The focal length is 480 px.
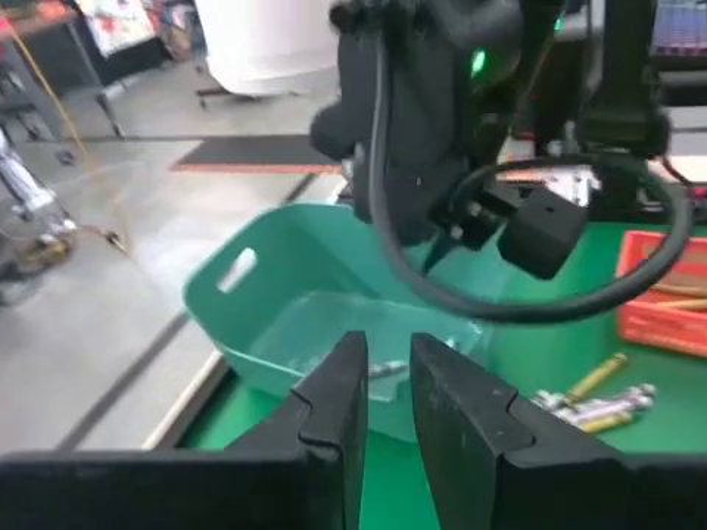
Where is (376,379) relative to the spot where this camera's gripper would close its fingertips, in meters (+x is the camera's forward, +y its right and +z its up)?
(0.351, 0.013, -0.090)

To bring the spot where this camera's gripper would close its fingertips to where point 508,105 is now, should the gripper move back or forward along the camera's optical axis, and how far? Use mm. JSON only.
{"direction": "forward", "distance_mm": 148}

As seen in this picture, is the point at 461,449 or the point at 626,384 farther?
the point at 626,384

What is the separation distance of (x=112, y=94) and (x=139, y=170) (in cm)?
195.6

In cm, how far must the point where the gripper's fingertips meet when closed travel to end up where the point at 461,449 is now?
3.9

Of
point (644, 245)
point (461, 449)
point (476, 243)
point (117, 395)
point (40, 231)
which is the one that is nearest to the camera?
point (461, 449)

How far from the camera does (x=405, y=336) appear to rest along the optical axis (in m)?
0.498

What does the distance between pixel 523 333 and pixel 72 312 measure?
2262 millimetres

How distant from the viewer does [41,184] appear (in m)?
3.251

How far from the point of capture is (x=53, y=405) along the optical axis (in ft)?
5.665

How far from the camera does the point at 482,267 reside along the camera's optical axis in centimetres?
44.9

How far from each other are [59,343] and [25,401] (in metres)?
0.306

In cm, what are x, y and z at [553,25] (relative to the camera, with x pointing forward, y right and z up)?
(23.6, 9.8, 11.8)

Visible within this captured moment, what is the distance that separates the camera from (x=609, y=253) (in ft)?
1.788

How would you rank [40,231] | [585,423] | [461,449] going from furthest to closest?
1. [40,231]
2. [585,423]
3. [461,449]

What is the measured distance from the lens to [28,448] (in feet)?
5.206

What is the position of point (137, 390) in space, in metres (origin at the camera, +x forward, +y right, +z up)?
(1.714, -0.787, -0.459)

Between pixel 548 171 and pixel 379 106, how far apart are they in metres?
0.545

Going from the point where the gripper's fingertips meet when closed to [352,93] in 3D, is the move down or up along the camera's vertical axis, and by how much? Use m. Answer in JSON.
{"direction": "up", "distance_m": 0.098}

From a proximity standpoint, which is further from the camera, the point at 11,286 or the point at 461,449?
the point at 11,286

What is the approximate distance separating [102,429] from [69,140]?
136.00 inches

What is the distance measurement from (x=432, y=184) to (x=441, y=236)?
8.3cm

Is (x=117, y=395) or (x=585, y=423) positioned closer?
(x=585, y=423)

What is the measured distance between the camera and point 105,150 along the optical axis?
3.915 m

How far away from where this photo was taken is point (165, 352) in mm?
1854

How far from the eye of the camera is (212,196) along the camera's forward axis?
113.39 inches

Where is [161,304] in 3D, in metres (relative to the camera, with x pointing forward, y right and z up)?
(2.111, -0.859, -0.174)
